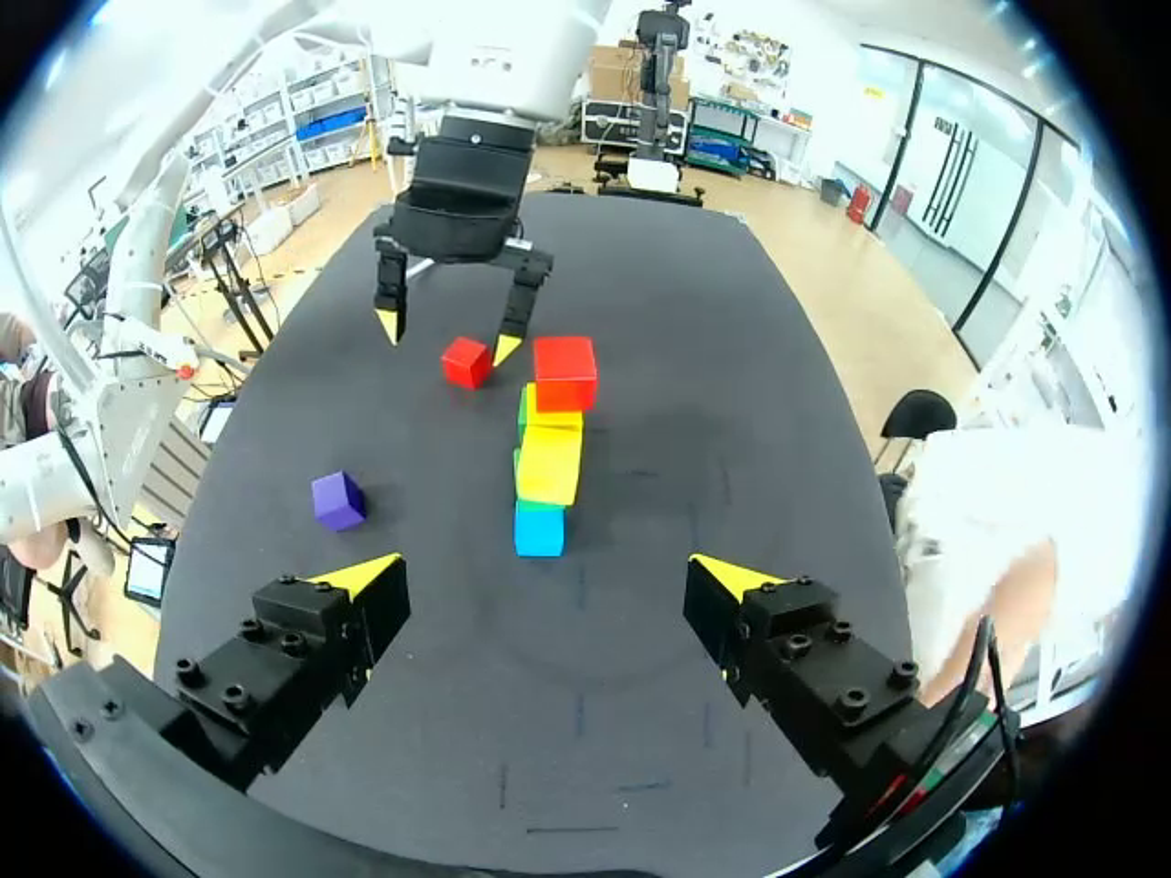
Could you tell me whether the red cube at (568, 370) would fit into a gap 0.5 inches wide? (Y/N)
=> N
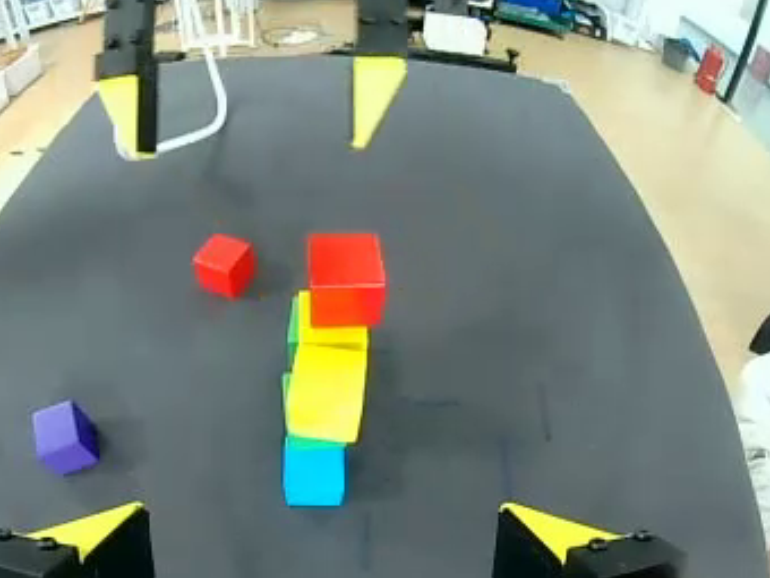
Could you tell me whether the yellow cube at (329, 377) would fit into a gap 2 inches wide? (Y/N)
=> Y
